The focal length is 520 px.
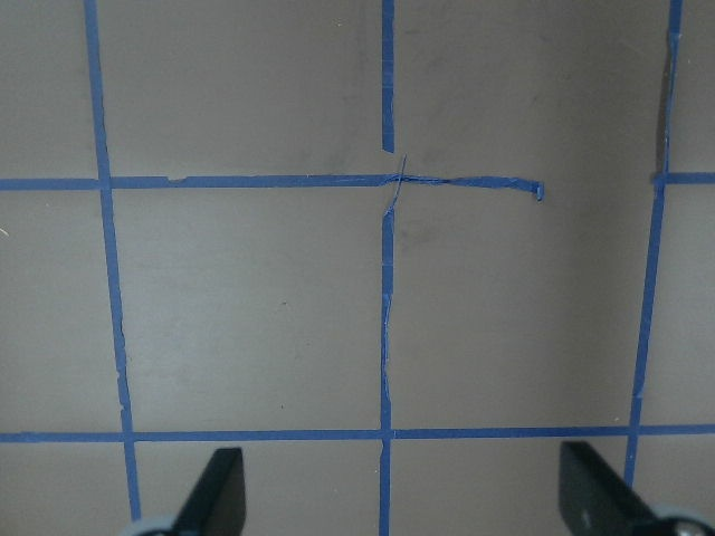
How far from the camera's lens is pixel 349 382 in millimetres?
484

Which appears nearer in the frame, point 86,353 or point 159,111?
point 159,111

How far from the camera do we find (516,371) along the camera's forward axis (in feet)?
1.59

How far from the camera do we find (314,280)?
46.5cm

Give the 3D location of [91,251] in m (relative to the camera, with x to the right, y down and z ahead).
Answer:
(-0.236, -0.016, 0.457)

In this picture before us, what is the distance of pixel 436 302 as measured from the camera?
18.51 inches

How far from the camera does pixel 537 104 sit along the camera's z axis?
17.20 inches

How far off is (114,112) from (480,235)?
330 millimetres

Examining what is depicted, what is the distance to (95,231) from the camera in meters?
0.45

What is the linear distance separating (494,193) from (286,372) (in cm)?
24.7

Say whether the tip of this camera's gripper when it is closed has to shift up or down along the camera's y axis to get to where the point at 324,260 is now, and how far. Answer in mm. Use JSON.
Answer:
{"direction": "up", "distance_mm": 66}

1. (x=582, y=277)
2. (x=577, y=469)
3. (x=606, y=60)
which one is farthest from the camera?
(x=582, y=277)

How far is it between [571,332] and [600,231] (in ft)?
0.31

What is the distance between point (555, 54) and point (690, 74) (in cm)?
11.7

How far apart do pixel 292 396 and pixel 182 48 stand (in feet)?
1.04

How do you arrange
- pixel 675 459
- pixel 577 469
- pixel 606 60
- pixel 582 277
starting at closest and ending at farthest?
1. pixel 577 469
2. pixel 606 60
3. pixel 582 277
4. pixel 675 459

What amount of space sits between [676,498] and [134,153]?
1.994ft

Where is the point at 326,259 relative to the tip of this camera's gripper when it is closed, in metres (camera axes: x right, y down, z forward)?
(-0.041, -0.067, 0.301)

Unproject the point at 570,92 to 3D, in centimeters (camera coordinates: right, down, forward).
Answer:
(17.8, -15.0, 43.5)

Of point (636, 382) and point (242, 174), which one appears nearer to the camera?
point (242, 174)

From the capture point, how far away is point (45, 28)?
16.54 inches

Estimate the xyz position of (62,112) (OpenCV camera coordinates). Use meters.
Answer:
(-0.249, -0.132, 0.433)

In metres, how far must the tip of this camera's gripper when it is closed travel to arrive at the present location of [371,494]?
0.38

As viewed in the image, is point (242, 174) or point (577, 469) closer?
point (577, 469)

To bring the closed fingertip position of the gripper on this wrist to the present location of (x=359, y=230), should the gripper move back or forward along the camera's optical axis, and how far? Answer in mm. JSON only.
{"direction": "forward", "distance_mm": 296}

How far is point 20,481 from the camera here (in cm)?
50.0

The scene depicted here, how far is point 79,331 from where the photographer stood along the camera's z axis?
1.544ft
